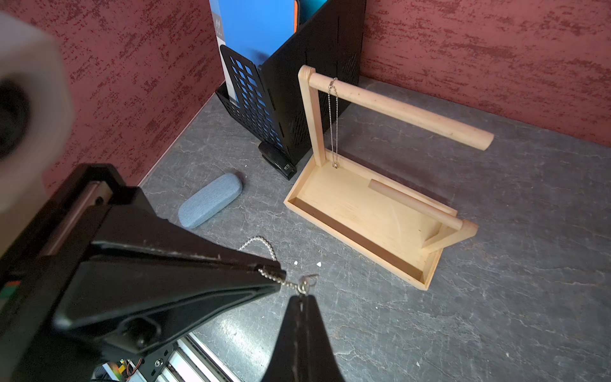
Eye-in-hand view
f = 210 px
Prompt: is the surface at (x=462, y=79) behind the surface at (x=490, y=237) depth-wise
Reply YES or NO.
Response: YES

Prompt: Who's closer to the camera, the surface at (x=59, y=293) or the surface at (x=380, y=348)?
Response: surface at (x=59, y=293)

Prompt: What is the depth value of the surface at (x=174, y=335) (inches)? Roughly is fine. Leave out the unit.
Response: 4

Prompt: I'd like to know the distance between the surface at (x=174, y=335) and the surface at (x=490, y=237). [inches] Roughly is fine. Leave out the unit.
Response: 20

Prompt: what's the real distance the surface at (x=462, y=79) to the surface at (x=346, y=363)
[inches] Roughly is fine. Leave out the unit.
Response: 23

